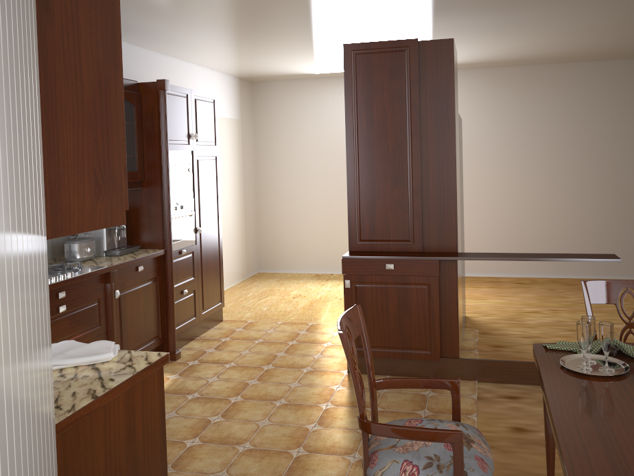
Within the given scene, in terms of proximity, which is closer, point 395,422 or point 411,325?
point 395,422

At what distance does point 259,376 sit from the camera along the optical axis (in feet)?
13.6

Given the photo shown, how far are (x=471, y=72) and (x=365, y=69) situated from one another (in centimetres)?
345

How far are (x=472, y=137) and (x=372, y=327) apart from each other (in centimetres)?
383

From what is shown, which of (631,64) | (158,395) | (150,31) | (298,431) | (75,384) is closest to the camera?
(75,384)

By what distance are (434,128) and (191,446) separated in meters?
2.36

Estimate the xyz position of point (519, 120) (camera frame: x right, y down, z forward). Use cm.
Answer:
(235, -136, 689)

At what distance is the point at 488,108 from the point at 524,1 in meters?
3.15

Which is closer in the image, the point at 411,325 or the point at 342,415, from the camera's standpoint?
the point at 342,415

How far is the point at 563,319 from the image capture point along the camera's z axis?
5289 millimetres

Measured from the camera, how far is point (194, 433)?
3.34 metres

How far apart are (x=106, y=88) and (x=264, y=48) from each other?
3861 millimetres

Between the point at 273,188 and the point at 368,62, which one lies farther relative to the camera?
the point at 273,188

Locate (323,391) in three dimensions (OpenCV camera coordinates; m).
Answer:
(0.04, 0.94, 3.85)

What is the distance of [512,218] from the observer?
7.06m

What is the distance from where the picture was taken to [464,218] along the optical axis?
721 centimetres

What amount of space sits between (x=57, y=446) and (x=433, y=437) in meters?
0.96

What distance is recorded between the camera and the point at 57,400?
168 cm

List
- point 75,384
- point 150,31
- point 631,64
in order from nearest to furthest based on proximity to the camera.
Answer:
1. point 75,384
2. point 150,31
3. point 631,64

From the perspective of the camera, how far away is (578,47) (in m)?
5.70

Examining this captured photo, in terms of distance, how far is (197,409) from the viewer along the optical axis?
364 centimetres

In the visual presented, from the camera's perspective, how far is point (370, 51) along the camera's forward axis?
155 inches

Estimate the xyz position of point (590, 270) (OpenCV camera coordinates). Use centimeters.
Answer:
(312, 37, 692)
